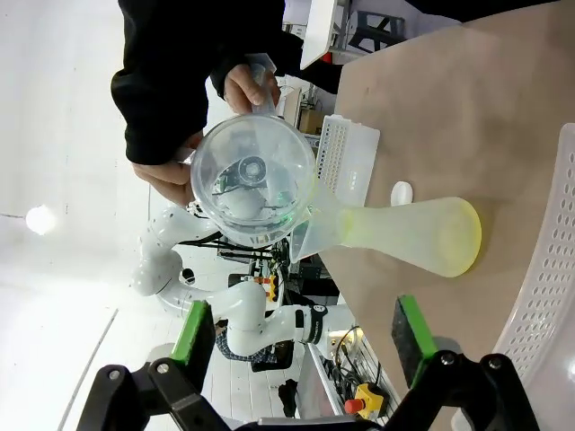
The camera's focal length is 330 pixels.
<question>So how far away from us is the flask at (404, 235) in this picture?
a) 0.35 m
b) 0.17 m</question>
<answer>a</answer>
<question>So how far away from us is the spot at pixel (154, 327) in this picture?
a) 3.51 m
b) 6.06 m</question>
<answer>a</answer>
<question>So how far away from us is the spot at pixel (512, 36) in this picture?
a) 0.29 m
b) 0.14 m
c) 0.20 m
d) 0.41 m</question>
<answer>a</answer>
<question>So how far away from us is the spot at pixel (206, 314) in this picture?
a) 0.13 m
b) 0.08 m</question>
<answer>a</answer>
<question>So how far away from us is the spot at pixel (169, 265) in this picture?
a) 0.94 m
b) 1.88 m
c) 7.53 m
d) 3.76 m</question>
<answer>a</answer>
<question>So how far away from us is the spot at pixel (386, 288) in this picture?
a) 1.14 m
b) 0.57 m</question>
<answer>b</answer>
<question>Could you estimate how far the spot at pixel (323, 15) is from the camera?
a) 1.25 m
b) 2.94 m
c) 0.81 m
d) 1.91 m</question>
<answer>a</answer>
